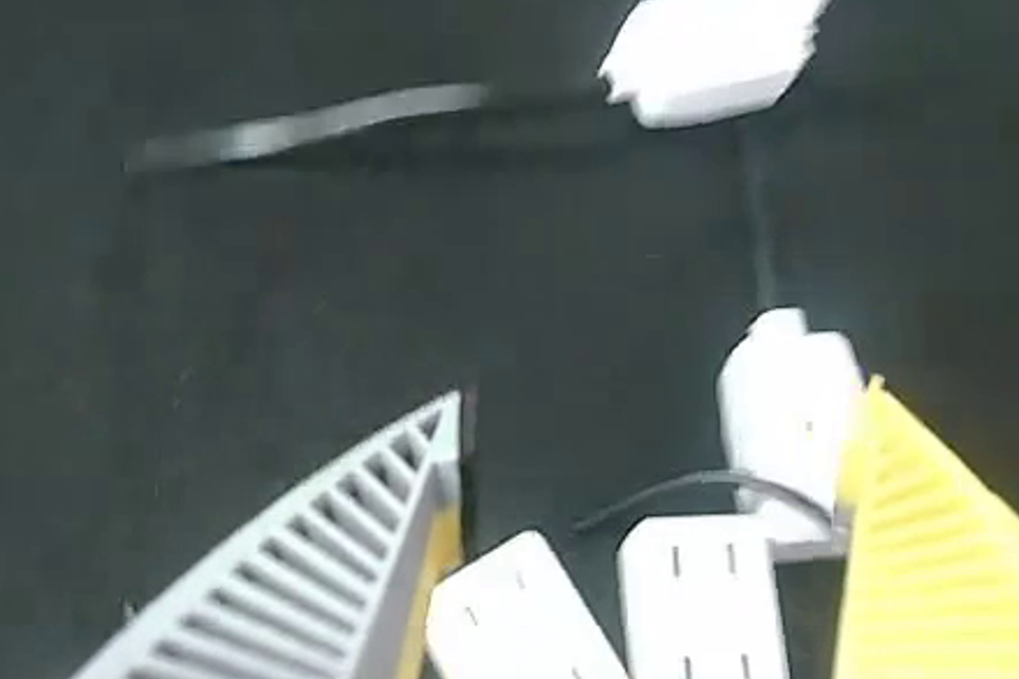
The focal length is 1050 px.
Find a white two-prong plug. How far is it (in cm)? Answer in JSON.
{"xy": [705, 643], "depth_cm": 21.8}
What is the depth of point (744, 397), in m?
0.25
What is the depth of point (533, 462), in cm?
25.2
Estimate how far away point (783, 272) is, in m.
0.28
